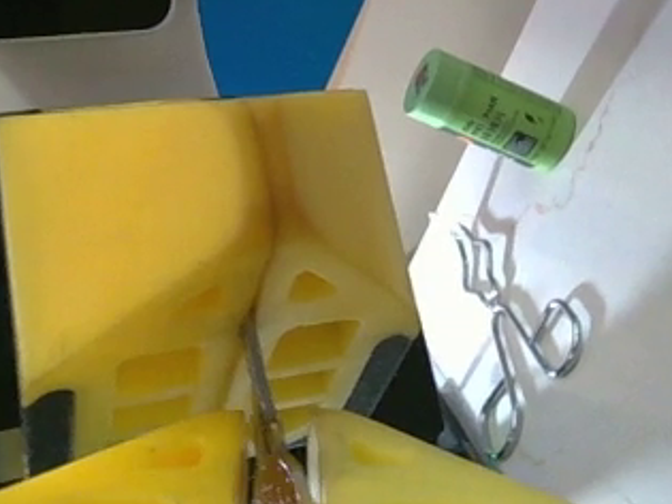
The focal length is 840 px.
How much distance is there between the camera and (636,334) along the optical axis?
450mm

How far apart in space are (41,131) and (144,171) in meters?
0.016

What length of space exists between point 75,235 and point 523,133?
1.691 feet

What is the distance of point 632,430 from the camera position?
16.96 inches

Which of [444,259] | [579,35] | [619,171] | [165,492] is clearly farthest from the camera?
[444,259]

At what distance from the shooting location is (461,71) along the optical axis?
0.561m

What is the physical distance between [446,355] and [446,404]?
4.4cm

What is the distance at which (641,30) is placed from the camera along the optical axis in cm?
54.5

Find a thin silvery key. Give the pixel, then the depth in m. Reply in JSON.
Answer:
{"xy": [259, 376], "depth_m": 0.100}

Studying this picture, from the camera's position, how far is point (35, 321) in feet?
0.297

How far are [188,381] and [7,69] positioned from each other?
0.291ft

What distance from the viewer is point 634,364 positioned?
444 mm

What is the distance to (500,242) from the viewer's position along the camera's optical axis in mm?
629

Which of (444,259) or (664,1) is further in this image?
(444,259)

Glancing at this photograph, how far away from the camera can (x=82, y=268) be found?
0.292 feet

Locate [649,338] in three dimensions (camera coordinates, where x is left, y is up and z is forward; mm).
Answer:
(-156, -42, 440)

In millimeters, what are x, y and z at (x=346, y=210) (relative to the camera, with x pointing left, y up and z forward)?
(-1, 5, 93)

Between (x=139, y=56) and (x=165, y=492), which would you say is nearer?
(x=165, y=492)
